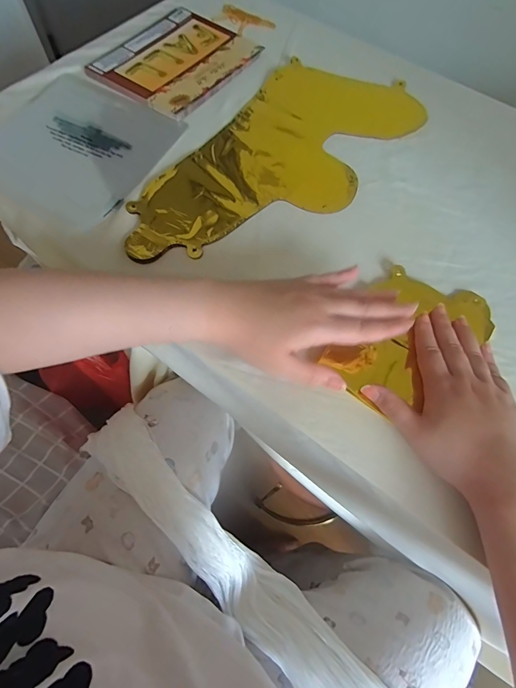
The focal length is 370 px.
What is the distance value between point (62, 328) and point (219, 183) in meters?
0.244

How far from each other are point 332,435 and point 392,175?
1.120 feet

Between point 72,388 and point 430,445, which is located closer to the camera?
point 430,445

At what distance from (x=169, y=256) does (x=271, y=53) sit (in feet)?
1.290

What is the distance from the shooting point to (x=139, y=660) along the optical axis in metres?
0.301

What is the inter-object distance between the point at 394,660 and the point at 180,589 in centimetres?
26.5

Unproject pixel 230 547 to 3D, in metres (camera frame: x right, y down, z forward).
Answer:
(-0.036, 0.274, 0.496)

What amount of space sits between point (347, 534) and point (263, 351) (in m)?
0.866

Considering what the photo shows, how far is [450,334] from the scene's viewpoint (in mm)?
352

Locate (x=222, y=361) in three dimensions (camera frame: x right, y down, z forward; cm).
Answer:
(-3.3, 1.7, 34.6)

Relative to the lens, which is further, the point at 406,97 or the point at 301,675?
the point at 406,97

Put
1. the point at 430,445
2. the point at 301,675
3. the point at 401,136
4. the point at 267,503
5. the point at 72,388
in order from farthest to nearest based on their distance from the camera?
1. the point at 267,503
2. the point at 72,388
3. the point at 401,136
4. the point at 301,675
5. the point at 430,445

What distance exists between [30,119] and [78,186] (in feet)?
0.483

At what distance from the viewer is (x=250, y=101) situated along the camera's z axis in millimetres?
514

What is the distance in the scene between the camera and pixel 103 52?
0.536m

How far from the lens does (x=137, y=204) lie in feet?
1.373

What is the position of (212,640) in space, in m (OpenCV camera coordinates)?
(-0.048, 0.312, 0.388)

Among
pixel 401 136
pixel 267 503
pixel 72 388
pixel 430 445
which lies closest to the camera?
pixel 430 445

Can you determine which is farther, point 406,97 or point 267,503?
point 267,503

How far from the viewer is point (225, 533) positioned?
49.9cm

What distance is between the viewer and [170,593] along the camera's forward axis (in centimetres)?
43.0

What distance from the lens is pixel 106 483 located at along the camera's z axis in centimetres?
46.7

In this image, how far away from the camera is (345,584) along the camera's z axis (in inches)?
20.97
